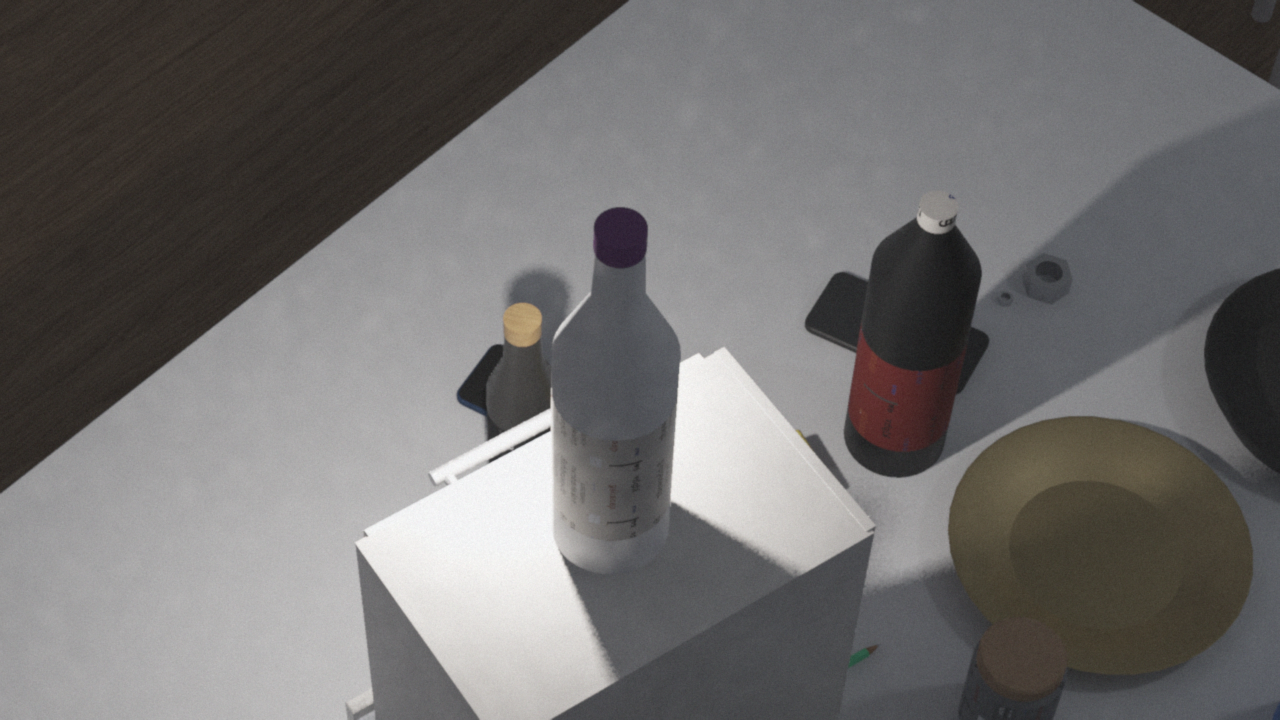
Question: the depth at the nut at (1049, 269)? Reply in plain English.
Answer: I'd say 2.29 meters.

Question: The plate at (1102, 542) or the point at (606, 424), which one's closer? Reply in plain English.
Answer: The point at (606, 424) is closest.

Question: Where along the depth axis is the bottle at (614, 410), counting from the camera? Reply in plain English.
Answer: The depth is 1.46 meters.

